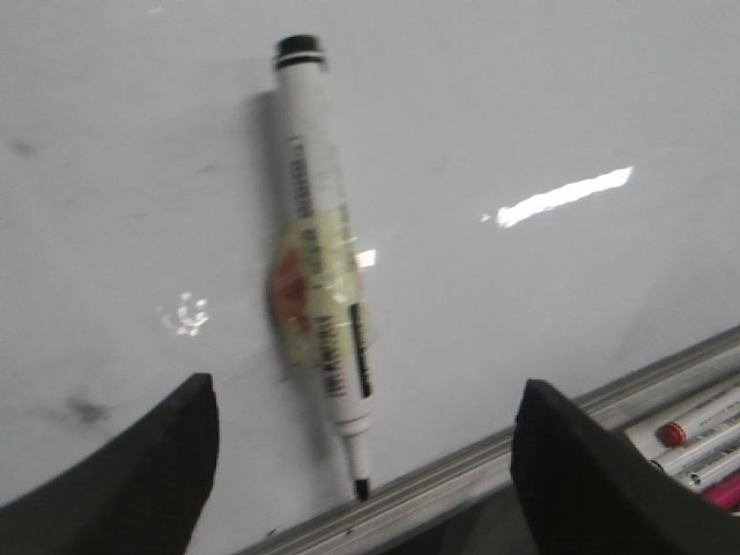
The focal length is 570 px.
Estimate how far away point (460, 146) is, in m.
0.214
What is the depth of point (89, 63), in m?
0.167
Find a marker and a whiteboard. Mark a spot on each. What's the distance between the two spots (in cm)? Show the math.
Marker: at (309, 153), depth ~ 17.3 cm
Whiteboard: at (476, 106), depth ~ 21.6 cm
Difference in the image plane ~ 6.4 cm
Depth difference = 21.6 - 17.3 = 4.3 cm
Total distance = sqrt(difference in the image plane**2 + depth difference**2) = sqrt(6.4**2 + 4.3**2) = 7.7 cm
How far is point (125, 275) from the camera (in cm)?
17.2
